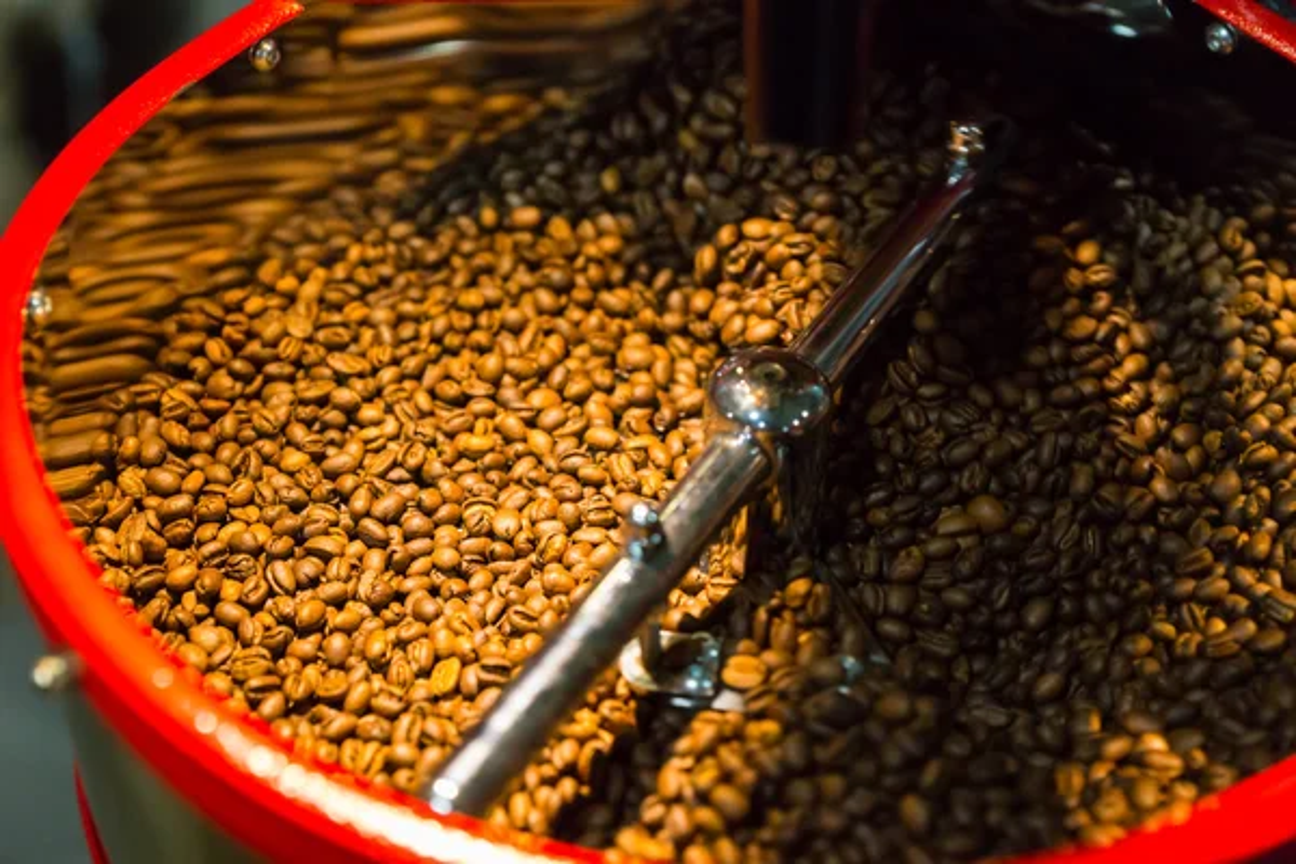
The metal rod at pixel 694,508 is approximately 1.8 cm in width.
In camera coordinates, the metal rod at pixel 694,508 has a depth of 71.6 cm.
